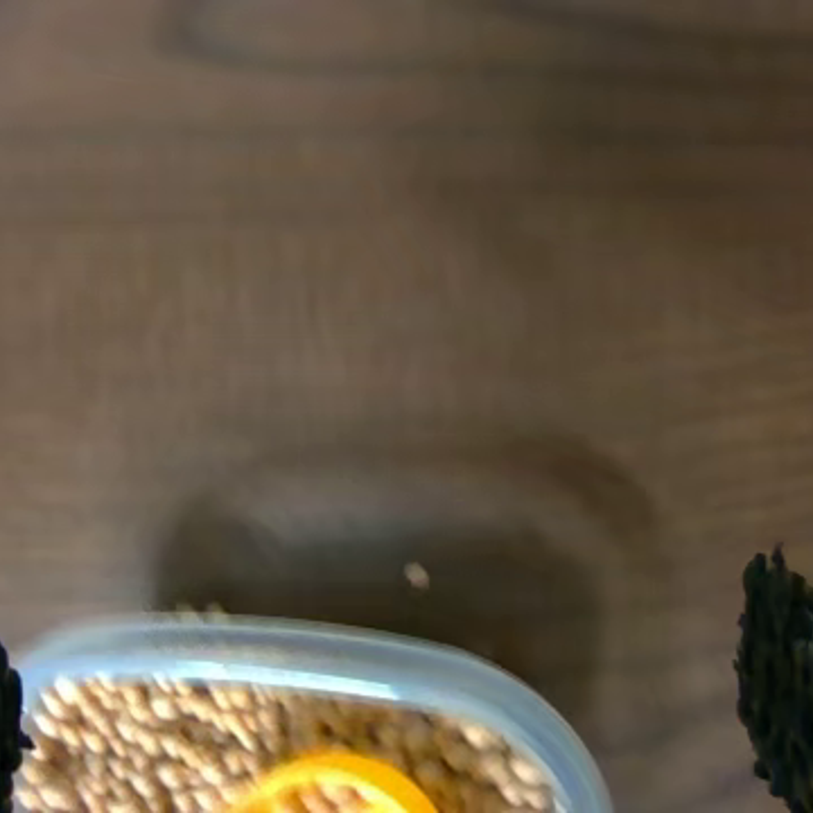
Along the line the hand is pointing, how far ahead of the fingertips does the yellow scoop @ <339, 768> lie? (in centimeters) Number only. 5.5
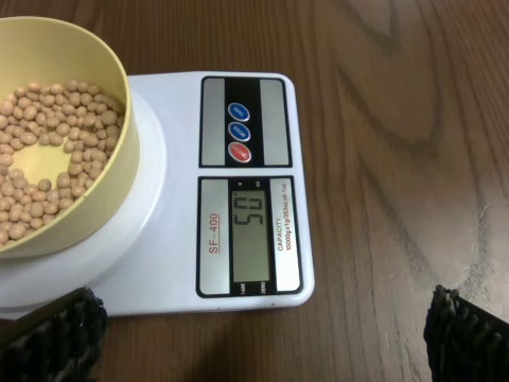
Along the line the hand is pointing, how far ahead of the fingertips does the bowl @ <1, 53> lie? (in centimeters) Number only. 12.0
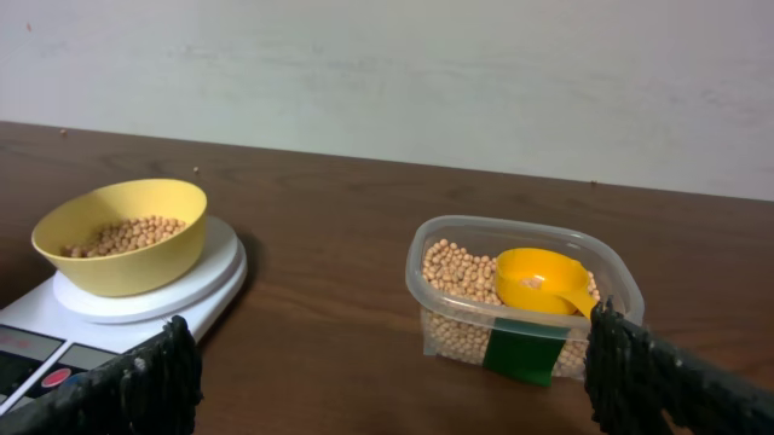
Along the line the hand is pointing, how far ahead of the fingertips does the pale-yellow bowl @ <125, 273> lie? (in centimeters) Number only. 15.5
